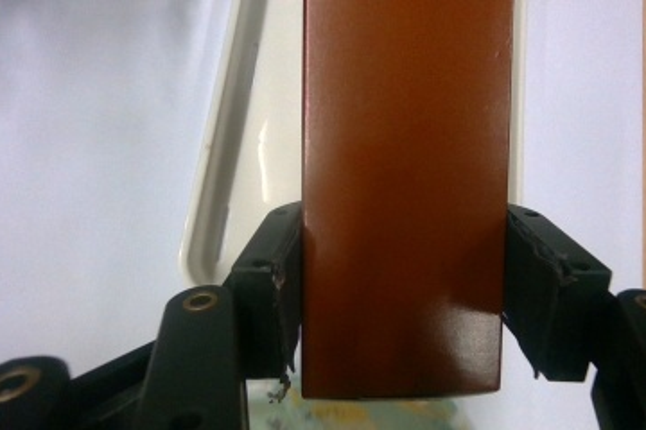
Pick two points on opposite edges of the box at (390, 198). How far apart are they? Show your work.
Real size: about 4.2 cm
Edge pixels: (304, 198), (506, 198)
Apparent size = 506 - 304 = 202 px
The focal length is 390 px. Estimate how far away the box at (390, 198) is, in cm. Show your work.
Depth = focal length * real size / apparent size = 390 * 4.2 / 202 = 8.1 cm
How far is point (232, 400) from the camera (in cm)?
4.7
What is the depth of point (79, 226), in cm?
22.7
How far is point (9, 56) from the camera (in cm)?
23.0
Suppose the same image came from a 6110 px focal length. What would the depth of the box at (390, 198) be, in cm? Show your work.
Depth = focal length * real size / apparent size = 6110 * 4.2 / 202 = 127.0 cm
